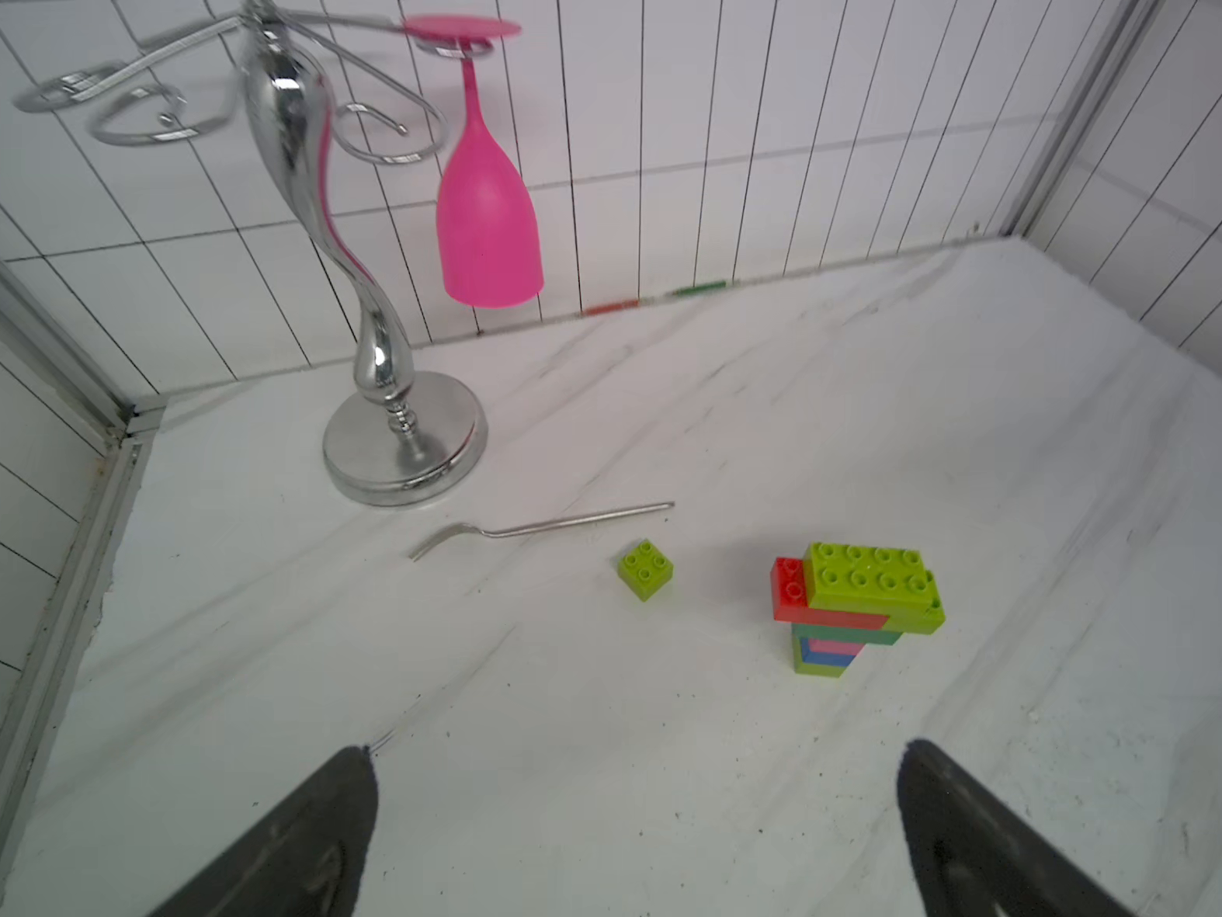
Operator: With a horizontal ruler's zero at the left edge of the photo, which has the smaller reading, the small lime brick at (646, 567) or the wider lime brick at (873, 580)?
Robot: the small lime brick
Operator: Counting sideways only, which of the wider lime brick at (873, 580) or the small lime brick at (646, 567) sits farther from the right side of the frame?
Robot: the small lime brick
